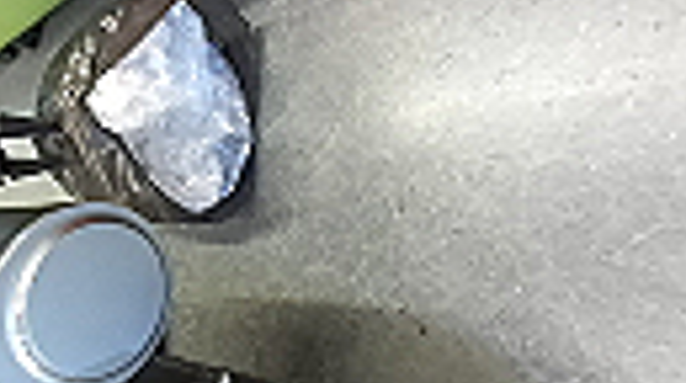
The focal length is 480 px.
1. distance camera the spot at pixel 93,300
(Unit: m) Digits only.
0.304
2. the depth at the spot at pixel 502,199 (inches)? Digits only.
18.7
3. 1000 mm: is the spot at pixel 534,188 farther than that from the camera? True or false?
False
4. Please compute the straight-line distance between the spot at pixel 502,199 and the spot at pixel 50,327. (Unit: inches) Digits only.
15.4
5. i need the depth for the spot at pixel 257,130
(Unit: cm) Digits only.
65.7
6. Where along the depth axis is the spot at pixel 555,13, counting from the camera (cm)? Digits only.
45.8
